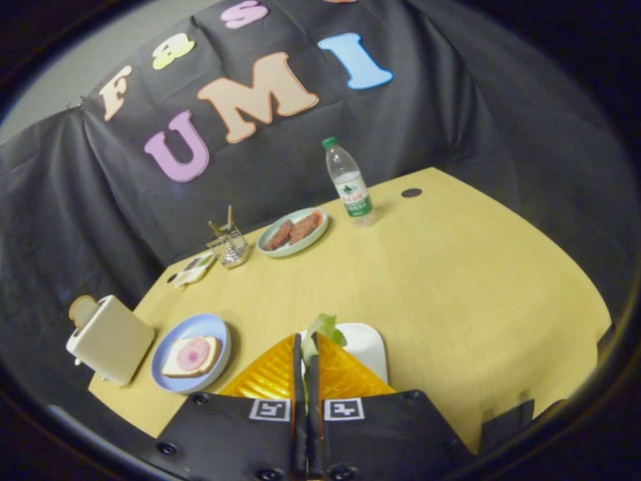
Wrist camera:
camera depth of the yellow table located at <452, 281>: 29.6 centimetres
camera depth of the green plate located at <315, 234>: 55.7 centimetres
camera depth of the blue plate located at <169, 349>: 35.7 centimetres
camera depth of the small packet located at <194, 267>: 71.4 centimetres
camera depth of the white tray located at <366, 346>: 25.4 centimetres
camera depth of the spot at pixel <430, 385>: 17.9 centimetres
